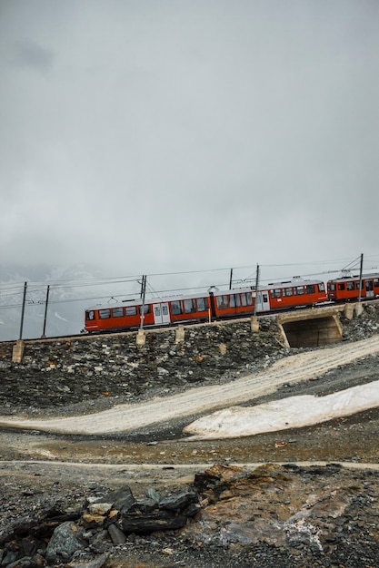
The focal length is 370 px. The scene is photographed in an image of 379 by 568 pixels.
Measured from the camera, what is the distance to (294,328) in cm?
4916

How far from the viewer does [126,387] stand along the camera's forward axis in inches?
1320

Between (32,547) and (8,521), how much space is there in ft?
5.06

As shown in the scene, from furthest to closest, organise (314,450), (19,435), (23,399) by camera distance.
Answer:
(23,399) > (19,435) > (314,450)

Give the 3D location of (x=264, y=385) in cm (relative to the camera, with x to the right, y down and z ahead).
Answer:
(586, 787, 2894)

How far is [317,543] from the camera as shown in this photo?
24.0ft

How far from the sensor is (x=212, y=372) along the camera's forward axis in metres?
35.6

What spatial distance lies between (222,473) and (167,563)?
3.86m

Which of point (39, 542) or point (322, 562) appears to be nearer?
point (322, 562)

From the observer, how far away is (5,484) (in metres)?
12.0

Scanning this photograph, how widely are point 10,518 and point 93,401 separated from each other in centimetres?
2255

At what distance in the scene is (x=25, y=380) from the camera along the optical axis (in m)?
32.3

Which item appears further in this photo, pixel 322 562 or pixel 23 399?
pixel 23 399

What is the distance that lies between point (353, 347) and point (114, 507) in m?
31.0

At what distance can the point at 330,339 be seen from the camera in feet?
142

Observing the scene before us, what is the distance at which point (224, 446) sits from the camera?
17.4 m

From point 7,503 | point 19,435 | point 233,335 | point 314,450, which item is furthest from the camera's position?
point 233,335

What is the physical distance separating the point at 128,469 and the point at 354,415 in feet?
39.2

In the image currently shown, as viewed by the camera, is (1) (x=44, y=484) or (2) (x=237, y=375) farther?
(2) (x=237, y=375)

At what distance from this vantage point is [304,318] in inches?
1666

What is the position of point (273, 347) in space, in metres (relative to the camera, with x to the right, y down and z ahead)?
(8.63, 6.52, 38.50)

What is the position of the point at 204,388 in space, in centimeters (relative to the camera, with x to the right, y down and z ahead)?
(129, 876, 3112)

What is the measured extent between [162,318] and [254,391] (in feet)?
56.3
